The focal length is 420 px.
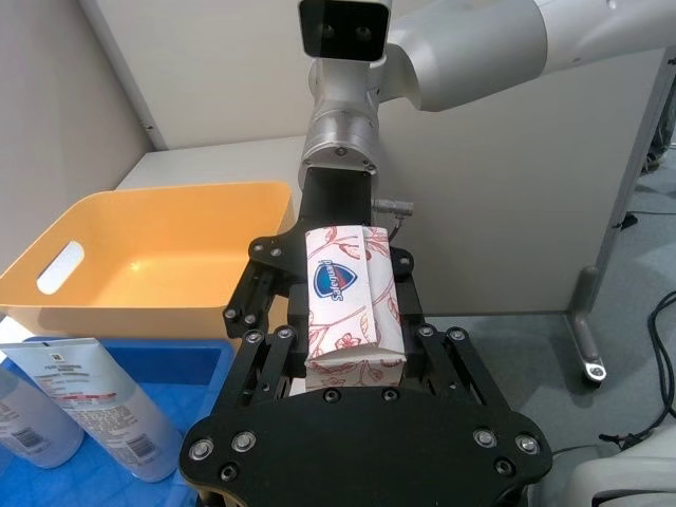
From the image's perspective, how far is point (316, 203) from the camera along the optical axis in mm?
236

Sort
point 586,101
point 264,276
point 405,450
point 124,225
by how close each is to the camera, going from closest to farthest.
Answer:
point 405,450 → point 264,276 → point 124,225 → point 586,101

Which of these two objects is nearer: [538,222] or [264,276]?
[264,276]

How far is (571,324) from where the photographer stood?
3.644 ft

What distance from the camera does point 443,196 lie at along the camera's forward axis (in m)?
0.93

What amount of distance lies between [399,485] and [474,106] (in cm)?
81.1

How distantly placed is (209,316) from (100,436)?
0.12 m

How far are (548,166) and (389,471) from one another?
2.942 feet

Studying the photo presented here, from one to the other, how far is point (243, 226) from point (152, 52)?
527 mm

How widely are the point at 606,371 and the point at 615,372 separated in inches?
0.76

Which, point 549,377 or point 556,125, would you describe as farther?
point 549,377

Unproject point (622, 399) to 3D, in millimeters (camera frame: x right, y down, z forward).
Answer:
(691, 352, 996)

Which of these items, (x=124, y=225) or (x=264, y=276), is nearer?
(x=264, y=276)

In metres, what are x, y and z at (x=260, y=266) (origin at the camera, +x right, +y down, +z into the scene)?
(-0.037, 0.006, 0.202)

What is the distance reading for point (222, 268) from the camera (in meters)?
0.53

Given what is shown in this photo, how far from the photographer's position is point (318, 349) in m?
0.14

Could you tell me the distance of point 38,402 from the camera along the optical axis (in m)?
0.38

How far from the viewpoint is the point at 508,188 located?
89.7 cm

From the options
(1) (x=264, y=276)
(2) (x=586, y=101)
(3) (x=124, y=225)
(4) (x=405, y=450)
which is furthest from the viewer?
(2) (x=586, y=101)

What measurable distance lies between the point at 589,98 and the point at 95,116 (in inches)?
36.42

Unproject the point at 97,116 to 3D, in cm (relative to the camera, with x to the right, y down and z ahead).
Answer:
(-45.8, -26.4, 78.7)

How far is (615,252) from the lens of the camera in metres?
1.40

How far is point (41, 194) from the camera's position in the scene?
2.131 ft
